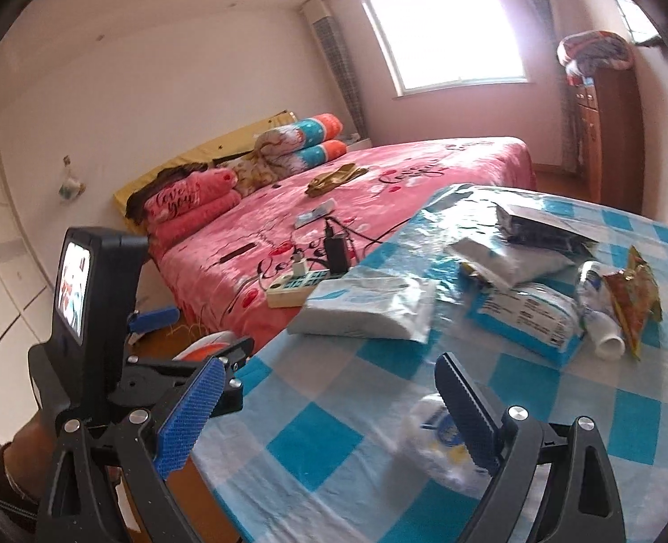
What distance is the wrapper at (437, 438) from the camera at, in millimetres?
134 millimetres
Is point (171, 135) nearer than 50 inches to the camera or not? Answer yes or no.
no
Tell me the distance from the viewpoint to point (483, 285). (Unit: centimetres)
24.2 centimetres
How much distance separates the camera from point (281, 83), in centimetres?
238.9 centimetres
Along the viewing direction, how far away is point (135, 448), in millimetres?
46 millimetres
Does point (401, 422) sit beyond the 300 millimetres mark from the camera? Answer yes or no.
no
